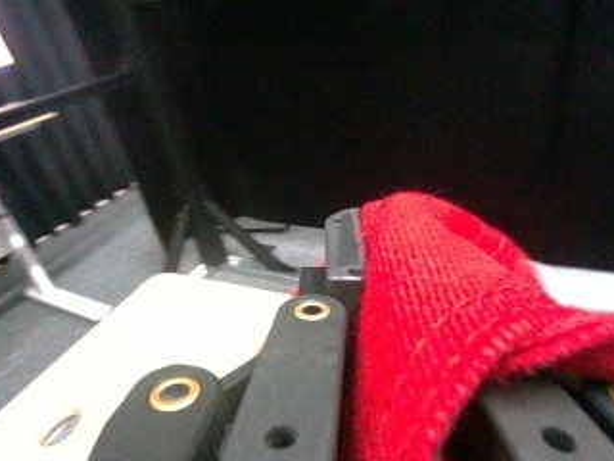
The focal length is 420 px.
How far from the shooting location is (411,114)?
114.6 cm

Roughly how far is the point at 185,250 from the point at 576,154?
5.004 feet

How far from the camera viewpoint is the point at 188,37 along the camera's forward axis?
132.8 centimetres

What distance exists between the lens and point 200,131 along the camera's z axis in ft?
4.988

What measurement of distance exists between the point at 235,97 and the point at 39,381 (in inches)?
42.11

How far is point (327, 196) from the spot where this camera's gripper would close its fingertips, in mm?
1332

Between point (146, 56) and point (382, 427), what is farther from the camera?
point (146, 56)

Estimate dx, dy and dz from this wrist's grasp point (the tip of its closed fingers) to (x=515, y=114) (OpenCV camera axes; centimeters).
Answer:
(51.1, -30.0, 91.4)

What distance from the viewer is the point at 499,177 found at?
1.131m

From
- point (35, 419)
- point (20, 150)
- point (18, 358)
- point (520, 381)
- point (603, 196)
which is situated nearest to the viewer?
point (520, 381)

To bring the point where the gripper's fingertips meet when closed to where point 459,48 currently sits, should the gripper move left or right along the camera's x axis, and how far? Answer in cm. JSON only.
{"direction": "right", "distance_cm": 36.0}

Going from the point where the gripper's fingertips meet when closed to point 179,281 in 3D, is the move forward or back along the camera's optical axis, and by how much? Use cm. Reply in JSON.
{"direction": "forward", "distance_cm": 52.2}

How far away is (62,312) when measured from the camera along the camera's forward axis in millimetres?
1661

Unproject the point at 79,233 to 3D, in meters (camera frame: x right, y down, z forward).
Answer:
(-1.188, 0.015, 2.217)

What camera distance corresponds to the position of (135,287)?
1.707m

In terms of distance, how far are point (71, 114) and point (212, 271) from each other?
123.8 cm

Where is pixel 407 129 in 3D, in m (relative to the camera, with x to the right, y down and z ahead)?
(0.287, -0.286, 1.174)

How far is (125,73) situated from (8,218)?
0.734m

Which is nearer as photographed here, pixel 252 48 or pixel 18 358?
pixel 252 48

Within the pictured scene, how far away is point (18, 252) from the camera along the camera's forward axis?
5.245 ft

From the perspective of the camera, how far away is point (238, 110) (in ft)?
4.596

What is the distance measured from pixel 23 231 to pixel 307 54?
1752mm

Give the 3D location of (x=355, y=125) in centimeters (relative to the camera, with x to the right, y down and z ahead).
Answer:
(14.7, -31.2, 124.1)

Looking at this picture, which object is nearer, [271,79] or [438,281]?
[438,281]

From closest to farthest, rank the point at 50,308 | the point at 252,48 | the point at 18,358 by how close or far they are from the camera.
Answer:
the point at 252,48, the point at 18,358, the point at 50,308

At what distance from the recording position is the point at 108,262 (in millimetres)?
1912

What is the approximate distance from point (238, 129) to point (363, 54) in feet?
1.717
